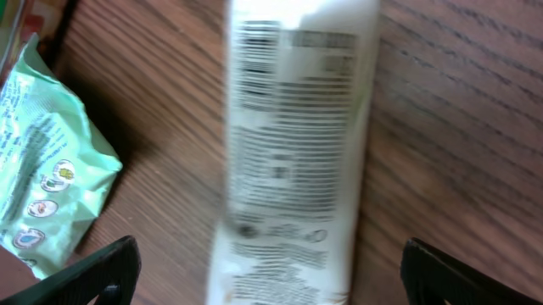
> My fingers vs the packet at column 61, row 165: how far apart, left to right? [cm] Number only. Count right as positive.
-10.1
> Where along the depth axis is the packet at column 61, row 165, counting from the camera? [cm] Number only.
13.2
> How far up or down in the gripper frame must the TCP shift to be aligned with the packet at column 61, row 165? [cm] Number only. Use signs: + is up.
1.0
